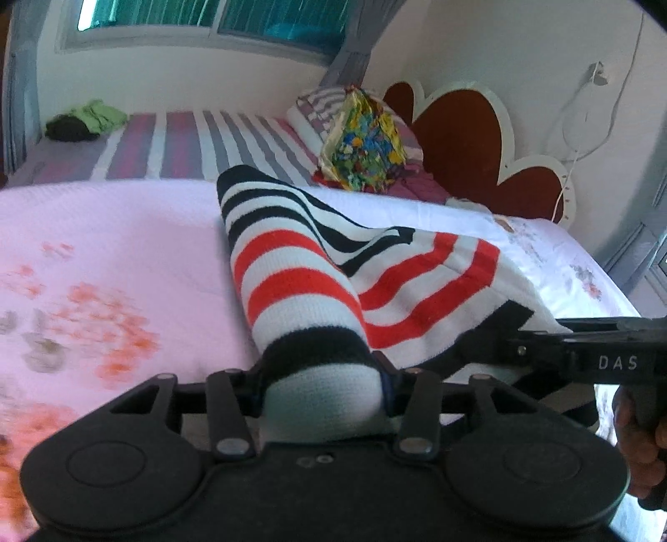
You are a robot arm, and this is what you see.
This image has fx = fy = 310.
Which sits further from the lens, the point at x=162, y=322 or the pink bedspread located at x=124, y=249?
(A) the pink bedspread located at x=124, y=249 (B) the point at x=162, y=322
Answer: (A) the pink bedspread located at x=124, y=249
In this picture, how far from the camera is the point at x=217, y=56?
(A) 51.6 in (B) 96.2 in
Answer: (A) 51.6 in
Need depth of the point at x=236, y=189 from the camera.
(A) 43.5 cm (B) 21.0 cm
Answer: (B) 21.0 cm
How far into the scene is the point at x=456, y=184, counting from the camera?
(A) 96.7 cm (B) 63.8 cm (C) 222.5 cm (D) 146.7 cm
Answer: (D) 146.7 cm
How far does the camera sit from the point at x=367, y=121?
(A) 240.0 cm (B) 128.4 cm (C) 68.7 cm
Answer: (B) 128.4 cm
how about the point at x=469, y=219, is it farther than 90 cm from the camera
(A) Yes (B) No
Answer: (B) No
